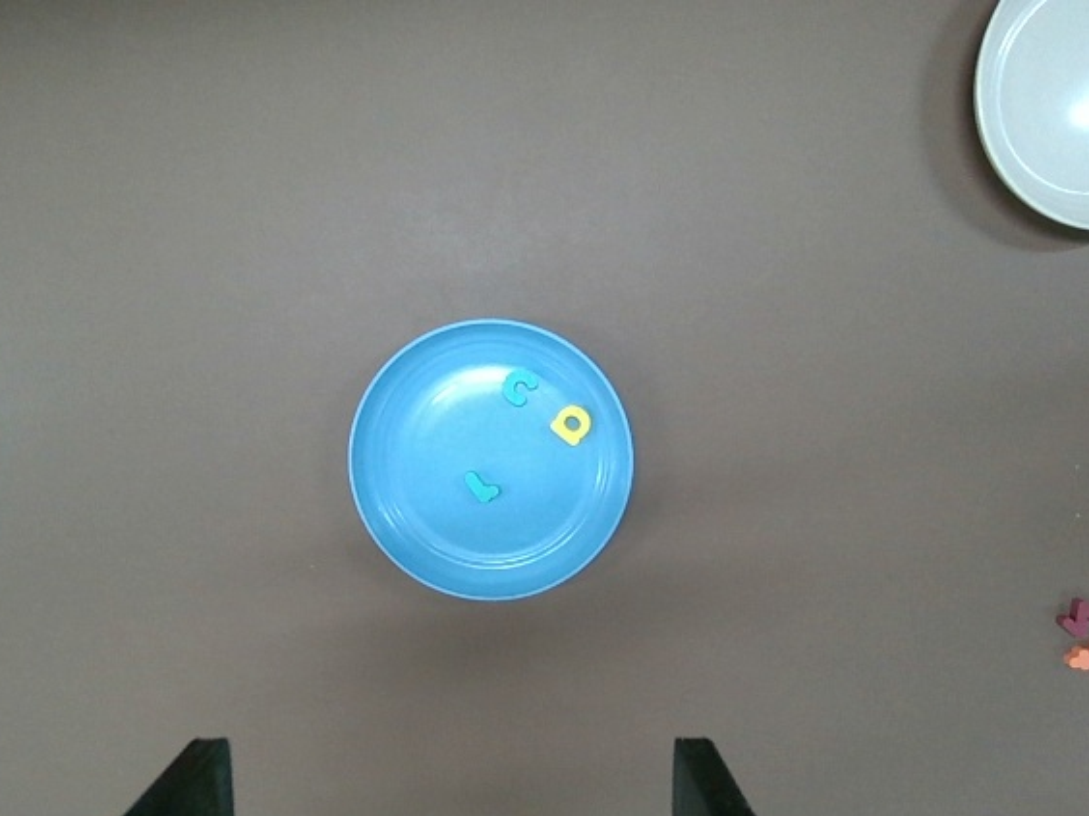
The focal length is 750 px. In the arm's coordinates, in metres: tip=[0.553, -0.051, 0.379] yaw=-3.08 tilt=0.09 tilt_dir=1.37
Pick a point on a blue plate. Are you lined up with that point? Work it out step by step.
Blue plate: pixel (489, 435)
Where the gripper would land: (500, 465)
Offset right in the picture ≈ -0.008 m
Offset up in the picture ≈ 0.022 m
Picture right, in the arm's axes = (cos(yaw), sin(yaw)) = (cos(-3.08), sin(-3.08)) = (-0.998, -0.062)
Picture up, in the arm's axes = (-sin(yaw), cos(yaw)) = (0.062, -0.998)
Move = offset right × picture right + offset up × picture up = -0.008 × (-0.998, -0.062) + 0.022 × (0.062, -0.998) = (0.009, -0.021) m
New position = tip + move = (0.553, -0.051) + (0.009, -0.021) = (0.562, -0.072) m
Length of the move = √(0.009² + (-0.021)²) = 0.023 m
Lined up (within 0.02 m)? 0.023 ≥ 0.02, so no
